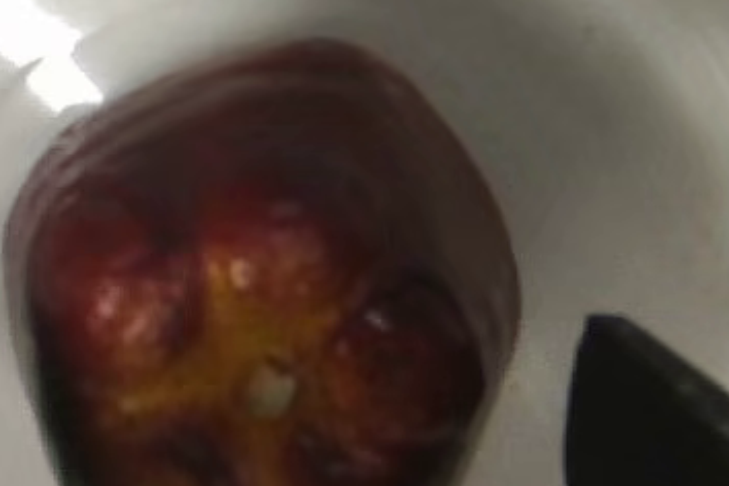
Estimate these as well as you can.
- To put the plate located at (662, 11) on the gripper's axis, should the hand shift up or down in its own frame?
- up
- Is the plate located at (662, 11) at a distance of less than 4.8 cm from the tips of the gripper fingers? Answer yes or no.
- no
